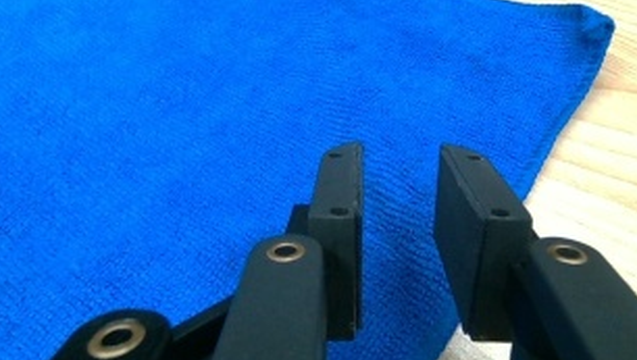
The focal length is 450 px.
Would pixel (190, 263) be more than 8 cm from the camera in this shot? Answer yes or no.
Yes.

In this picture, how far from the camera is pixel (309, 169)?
Roughly 15.2 cm.

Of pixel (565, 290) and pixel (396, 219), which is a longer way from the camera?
Pixel (396, 219).

